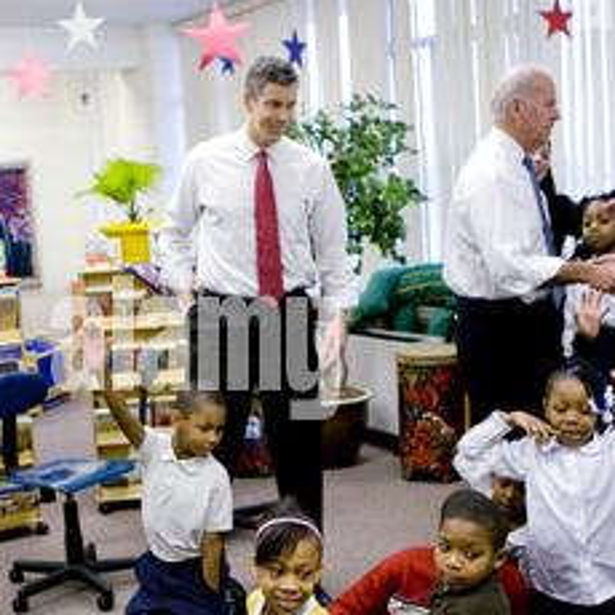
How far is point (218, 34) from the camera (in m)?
4.367
